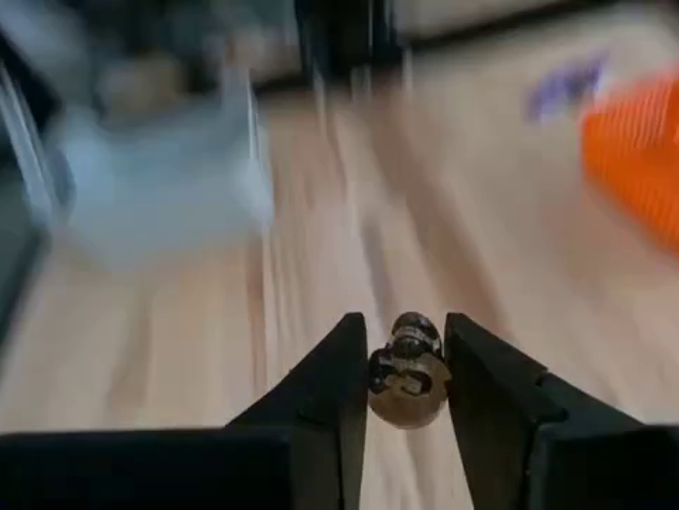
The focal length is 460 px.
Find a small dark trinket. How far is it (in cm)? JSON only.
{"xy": [405, 376], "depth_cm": 9.2}
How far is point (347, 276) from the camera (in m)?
0.376
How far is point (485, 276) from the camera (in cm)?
35.2
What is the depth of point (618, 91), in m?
0.465
